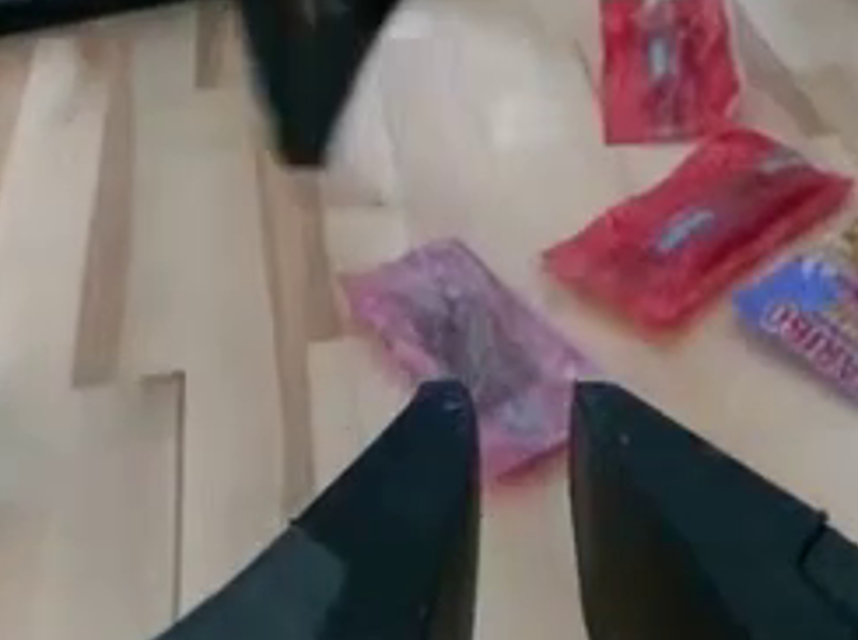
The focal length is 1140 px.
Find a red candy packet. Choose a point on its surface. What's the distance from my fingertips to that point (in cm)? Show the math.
Where the fingertips would meet: pixel (525, 430), depth ≈ 11.0 cm
Red candy packet: pixel (460, 330), depth ≈ 40.1 cm
Forward = object depth - fingertip depth = 40.1 - 11.0 = 29.1 cm
Right of the fingertips ≈ 0.4 cm
Down from the fingertips ≈ 1.6 cm
Total distance = sqrt(forward^2 + right^2 + down^2) = sqrt(29.1^2 + 0.4^2 + 1.6^2) = 29.1 cm
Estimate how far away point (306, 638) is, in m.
0.06
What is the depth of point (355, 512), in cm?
7.7
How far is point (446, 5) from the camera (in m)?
0.58
